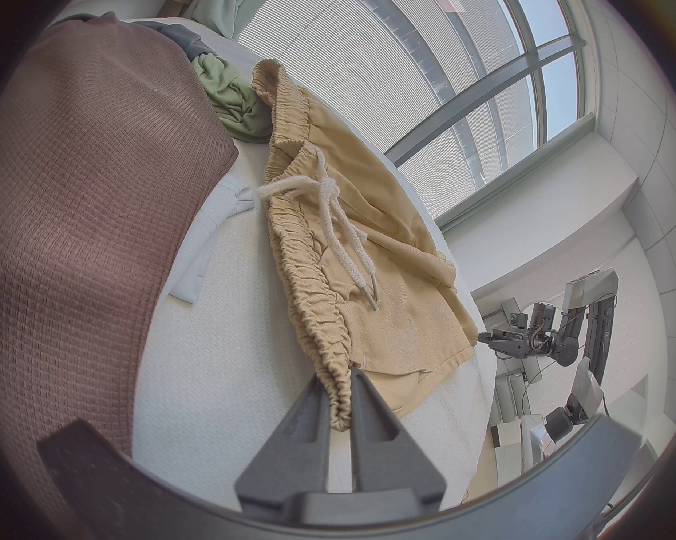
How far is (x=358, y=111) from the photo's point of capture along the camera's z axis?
39.86 inches

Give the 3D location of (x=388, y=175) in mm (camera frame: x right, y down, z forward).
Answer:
(51, -95, 174)

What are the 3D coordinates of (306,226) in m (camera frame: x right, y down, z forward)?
(-0.020, -0.028, 0.116)

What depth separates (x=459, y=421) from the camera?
0.599 feet

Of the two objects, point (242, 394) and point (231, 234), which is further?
point (231, 234)

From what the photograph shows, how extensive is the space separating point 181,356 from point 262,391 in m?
0.037

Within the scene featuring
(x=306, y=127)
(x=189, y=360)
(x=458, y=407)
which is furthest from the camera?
(x=458, y=407)

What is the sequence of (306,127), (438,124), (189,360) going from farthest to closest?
(438,124), (306,127), (189,360)

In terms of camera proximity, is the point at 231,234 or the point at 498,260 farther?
the point at 498,260

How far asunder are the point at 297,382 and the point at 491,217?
2.387m

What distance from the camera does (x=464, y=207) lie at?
5.679 ft

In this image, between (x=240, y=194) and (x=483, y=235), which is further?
(x=483, y=235)

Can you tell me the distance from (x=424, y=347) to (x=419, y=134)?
5.155ft

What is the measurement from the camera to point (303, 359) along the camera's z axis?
0.092m

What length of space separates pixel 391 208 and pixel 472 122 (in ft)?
5.685

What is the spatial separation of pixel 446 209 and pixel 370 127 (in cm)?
131.9

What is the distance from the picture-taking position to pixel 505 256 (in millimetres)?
1544

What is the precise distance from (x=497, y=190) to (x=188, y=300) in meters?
2.425

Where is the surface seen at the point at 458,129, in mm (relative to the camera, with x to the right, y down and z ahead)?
(948, -1110, 1112)

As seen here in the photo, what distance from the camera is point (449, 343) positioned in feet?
0.687

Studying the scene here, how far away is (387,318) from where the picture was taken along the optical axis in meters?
0.154

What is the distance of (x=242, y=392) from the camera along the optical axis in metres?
0.063

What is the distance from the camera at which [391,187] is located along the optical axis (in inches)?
7.11
